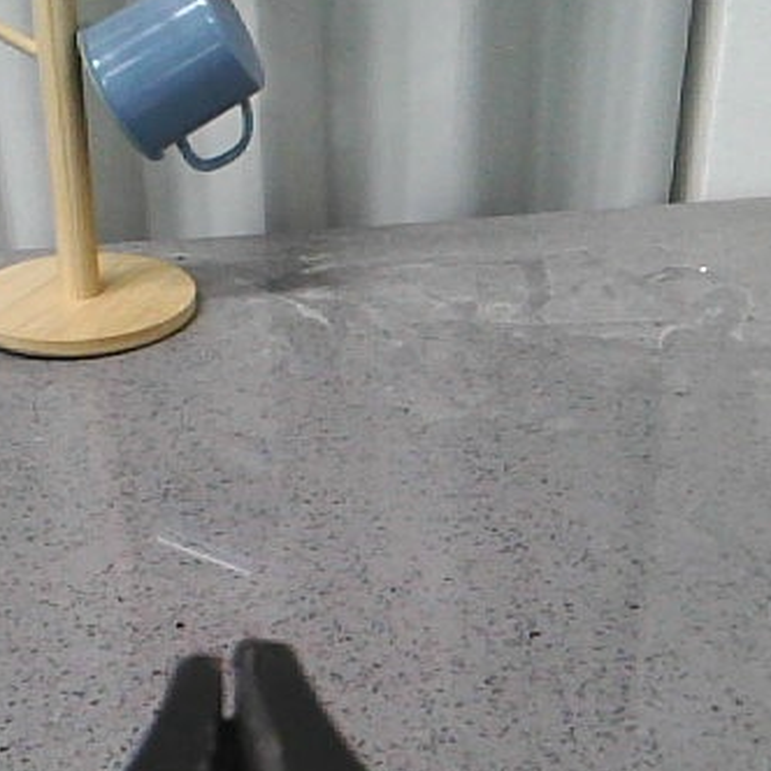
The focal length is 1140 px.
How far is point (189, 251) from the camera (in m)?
0.72
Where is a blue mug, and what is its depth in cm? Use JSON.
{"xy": [170, 63], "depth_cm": 53.8}
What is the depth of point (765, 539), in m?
0.40
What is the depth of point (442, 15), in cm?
71.6
